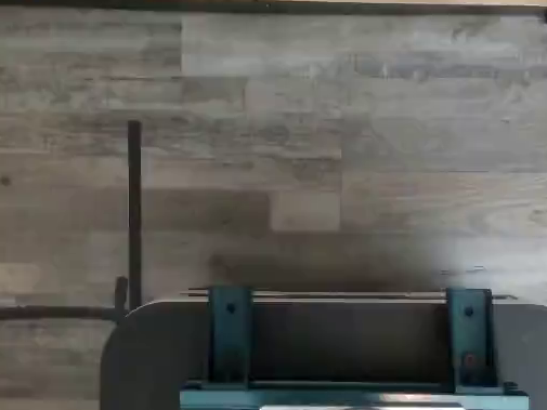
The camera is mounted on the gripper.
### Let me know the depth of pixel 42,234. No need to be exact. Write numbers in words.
One hundred two centimetres.

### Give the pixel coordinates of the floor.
378,148

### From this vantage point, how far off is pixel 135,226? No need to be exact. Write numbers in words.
One hundred one centimetres.

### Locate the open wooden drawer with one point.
Open wooden drawer not visible.

